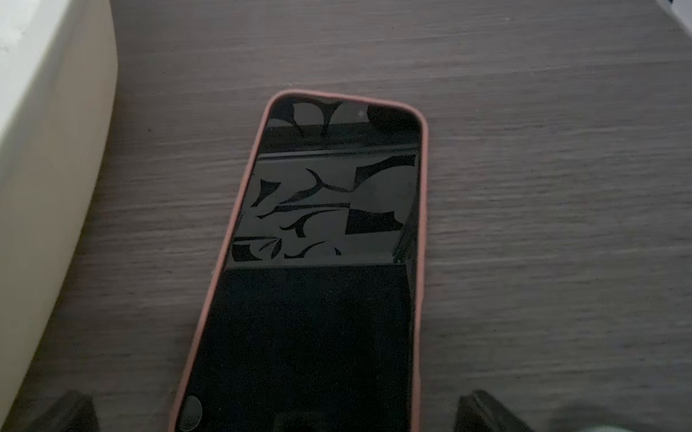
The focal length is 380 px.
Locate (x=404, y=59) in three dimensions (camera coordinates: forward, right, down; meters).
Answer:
(0.214, 0.031, -0.081)

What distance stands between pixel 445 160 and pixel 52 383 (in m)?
0.17

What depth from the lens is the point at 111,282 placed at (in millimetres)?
139

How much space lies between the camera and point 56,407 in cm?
7.6

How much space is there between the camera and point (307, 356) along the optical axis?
134 millimetres

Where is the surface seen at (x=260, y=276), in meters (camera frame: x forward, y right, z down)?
(0.143, -0.033, 0.021)

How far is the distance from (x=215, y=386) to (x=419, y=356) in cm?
7.0

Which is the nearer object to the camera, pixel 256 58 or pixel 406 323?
pixel 406 323

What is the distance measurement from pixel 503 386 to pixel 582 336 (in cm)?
3.4

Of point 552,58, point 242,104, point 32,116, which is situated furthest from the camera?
point 552,58

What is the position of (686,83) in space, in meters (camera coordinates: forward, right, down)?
(0.224, 0.174, -0.066)

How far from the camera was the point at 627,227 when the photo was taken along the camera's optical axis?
17.5cm

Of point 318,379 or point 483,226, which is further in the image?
point 483,226

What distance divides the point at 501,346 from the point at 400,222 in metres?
0.05

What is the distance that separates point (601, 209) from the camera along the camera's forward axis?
17.8 centimetres

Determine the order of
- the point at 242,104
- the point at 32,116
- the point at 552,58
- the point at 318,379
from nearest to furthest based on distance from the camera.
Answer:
the point at 32,116 → the point at 318,379 → the point at 242,104 → the point at 552,58

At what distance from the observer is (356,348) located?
138 millimetres

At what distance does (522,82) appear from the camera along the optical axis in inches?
8.35

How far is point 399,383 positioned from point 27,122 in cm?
13.0

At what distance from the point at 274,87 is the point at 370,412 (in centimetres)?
14.5

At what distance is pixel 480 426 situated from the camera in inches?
3.85

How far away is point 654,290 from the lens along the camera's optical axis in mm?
163

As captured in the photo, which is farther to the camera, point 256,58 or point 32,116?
point 256,58
